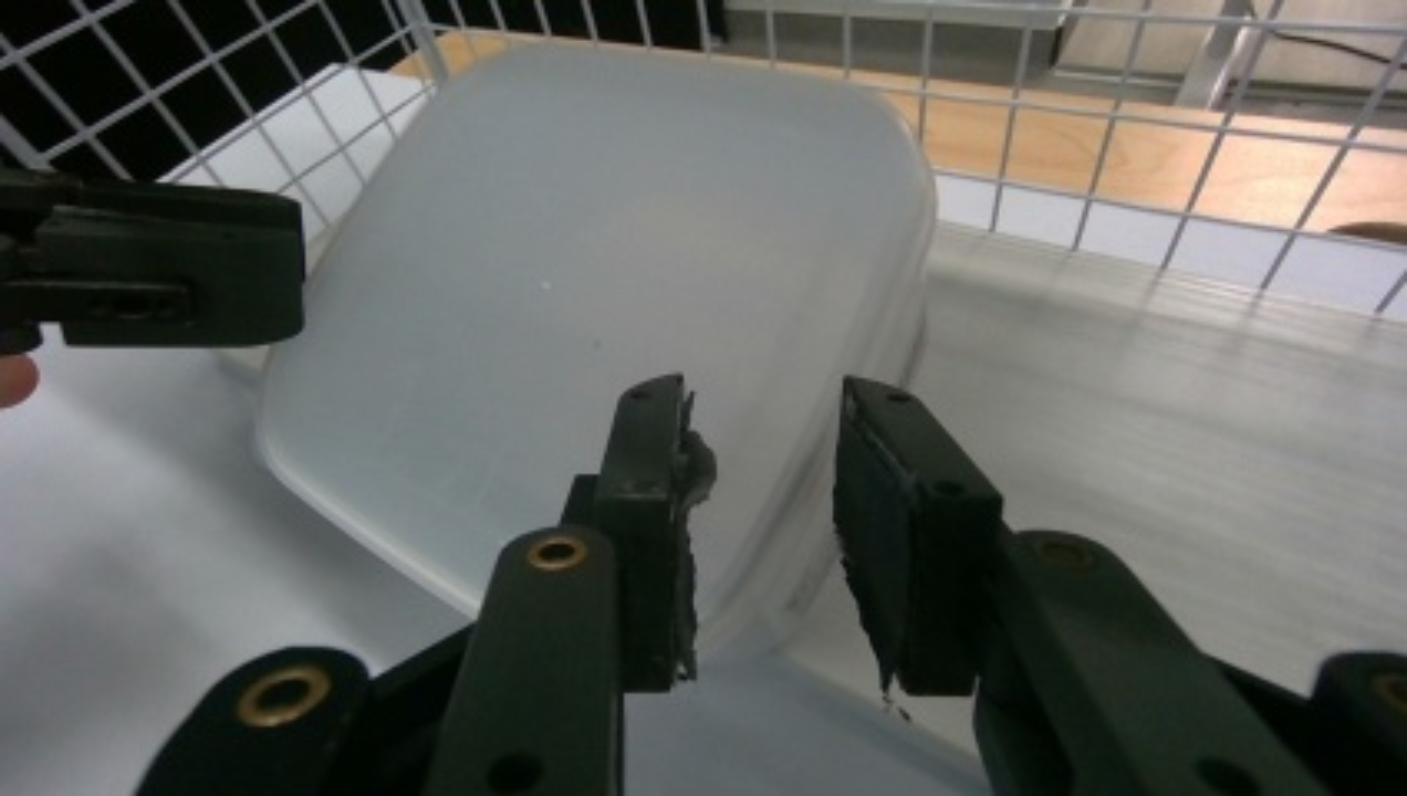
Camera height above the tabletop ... 6.4 inches
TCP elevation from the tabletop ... 2.9 inches
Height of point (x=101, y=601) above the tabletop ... 0.0 inches
